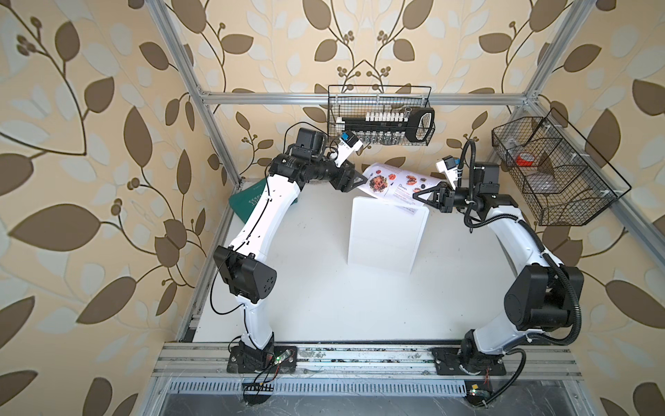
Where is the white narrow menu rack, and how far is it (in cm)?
(374, 226), 78.1 cm
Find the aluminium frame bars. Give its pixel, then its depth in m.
(530, 98), 0.905 m
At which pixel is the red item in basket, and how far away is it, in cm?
(523, 159), 82.0 cm
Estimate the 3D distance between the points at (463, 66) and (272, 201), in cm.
79.7
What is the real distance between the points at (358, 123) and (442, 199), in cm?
36.4
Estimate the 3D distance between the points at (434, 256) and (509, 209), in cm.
42.9
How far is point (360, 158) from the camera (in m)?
1.164
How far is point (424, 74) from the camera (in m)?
0.887
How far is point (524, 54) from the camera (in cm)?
83.2
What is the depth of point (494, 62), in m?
0.853
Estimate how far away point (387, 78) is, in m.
0.894
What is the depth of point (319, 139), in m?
0.613
